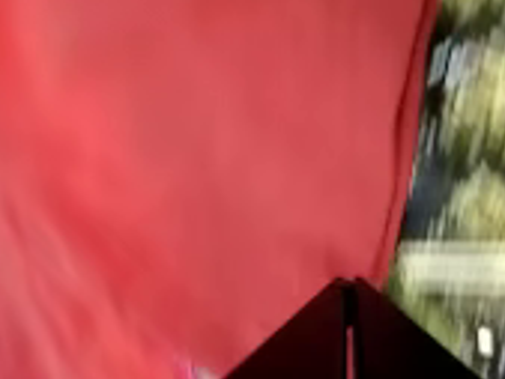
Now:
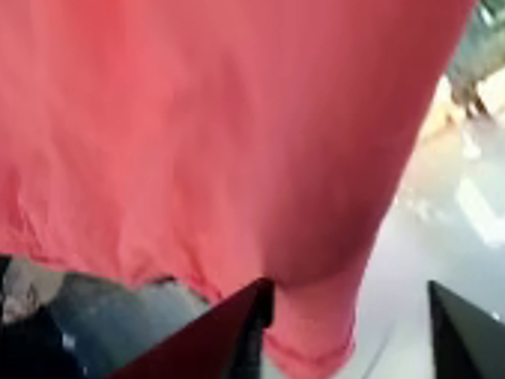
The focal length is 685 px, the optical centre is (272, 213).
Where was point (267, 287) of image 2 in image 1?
on the gripper
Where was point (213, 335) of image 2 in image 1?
on the gripper
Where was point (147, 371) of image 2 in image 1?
on the gripper
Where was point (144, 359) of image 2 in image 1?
on the gripper
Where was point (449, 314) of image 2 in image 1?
on the gripper
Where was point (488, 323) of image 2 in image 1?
on the gripper
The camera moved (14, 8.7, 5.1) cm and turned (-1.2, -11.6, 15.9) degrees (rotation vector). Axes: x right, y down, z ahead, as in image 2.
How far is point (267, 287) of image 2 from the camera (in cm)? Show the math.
Match in image 1: it moves with the camera, so can't triangulate
Estimated depth ≈ 15.8 cm
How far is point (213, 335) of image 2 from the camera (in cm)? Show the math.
Match in image 1: it moves with the camera, so can't triangulate
Estimated depth ≈ 13.1 cm
